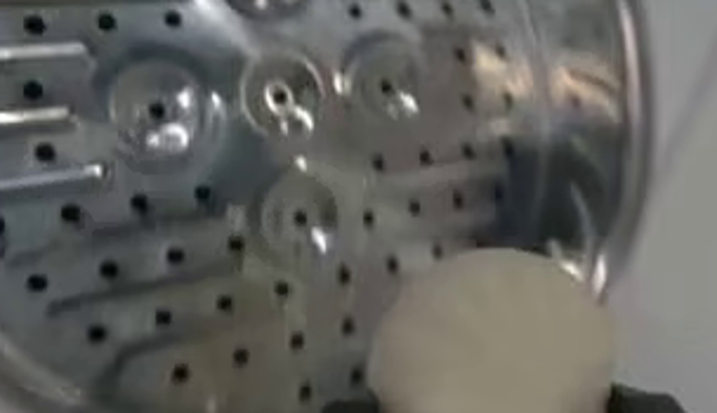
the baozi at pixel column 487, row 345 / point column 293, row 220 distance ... 5.7 inches
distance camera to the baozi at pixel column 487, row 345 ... 9.0 inches
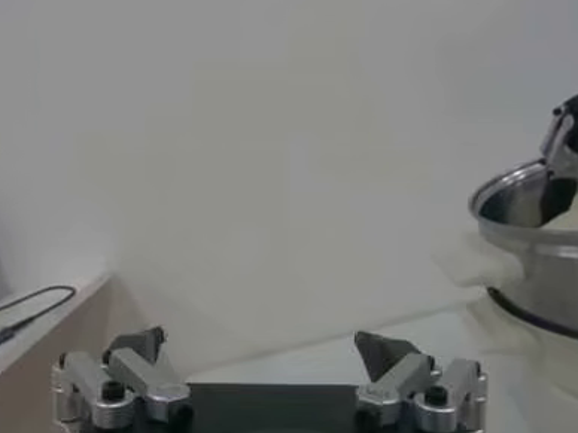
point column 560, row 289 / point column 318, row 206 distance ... 16.3 inches
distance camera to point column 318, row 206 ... 28.6 inches
